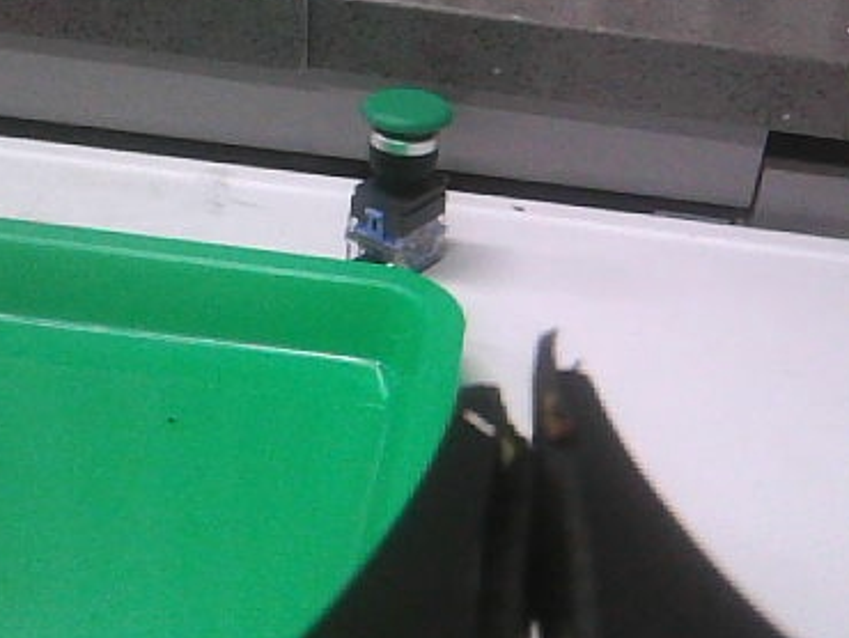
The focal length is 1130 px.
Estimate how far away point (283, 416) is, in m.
0.392
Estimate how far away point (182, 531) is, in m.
0.340
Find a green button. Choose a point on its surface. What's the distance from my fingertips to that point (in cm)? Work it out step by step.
Where the fingertips would meet: at (536, 469), depth: about 11.7 cm
Green button: at (400, 111), depth: about 46.1 cm
Forward = object depth - fingertip depth = 46.1 - 11.7 = 34.4 cm
Right of the fingertips: about -4.7 cm
Down from the fingertips: about -5.1 cm
Distance = sqrt(forward^2 + right^2 + down^2) = sqrt(34.4^2 + (-4.7)^2 + (-5.1)^2) = 35.1 cm
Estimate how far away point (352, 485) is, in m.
0.366
